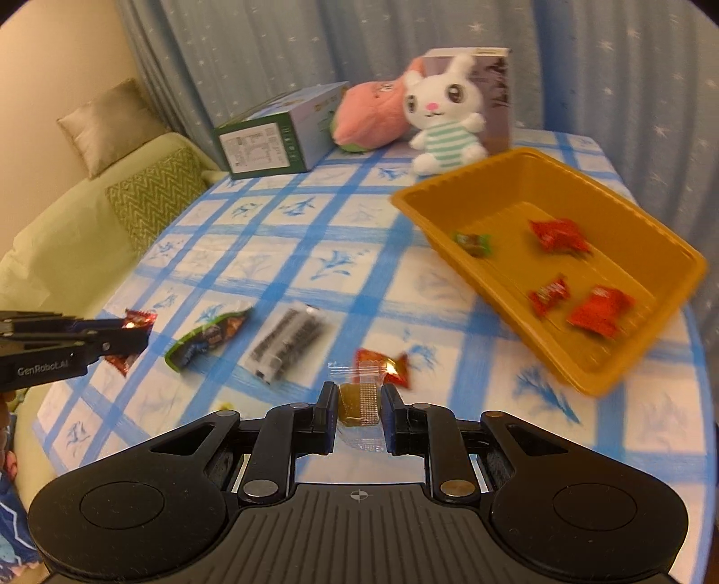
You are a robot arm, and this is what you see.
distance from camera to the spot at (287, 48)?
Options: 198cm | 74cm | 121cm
74cm
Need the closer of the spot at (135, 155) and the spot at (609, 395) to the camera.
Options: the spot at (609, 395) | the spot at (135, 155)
the spot at (609, 395)
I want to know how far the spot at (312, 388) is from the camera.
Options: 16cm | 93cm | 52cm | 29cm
29cm
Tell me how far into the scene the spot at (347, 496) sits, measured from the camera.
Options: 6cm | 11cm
6cm
